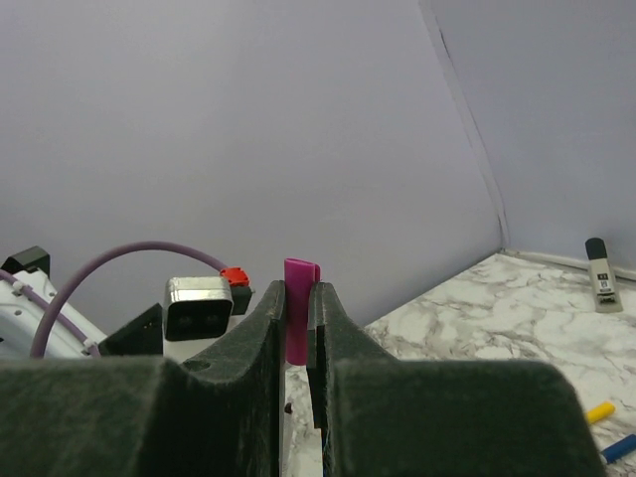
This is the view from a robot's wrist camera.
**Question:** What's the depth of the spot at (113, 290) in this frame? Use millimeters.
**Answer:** Around 686 millimeters

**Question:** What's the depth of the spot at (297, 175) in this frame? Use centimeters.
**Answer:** Around 75.4 centimeters

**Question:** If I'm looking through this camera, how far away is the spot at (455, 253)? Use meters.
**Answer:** Around 0.891 meters

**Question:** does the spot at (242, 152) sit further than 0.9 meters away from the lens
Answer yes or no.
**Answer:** No

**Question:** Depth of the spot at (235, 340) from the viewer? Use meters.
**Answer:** Around 0.089 meters

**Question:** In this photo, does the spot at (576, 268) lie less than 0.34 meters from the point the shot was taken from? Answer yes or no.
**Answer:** No

